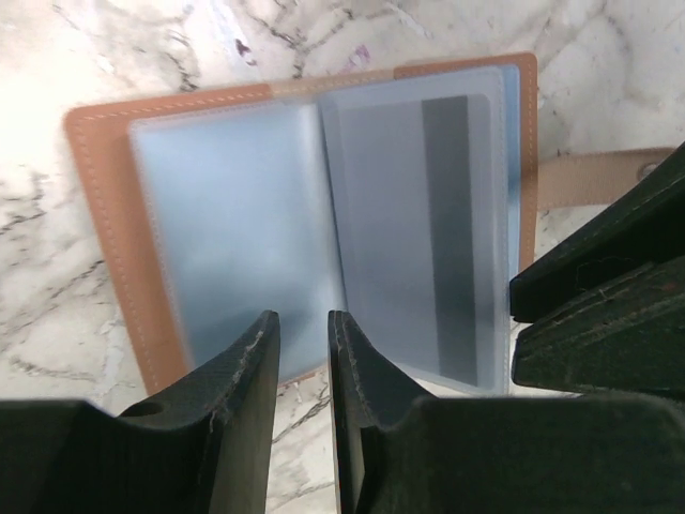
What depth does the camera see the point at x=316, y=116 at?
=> 5.8 in.
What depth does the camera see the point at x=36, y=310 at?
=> 5.5 in.
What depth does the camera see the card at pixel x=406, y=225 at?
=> 5.8 in.
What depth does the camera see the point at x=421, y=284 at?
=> 5.9 in.
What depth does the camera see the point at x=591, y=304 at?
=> 4.0 in.
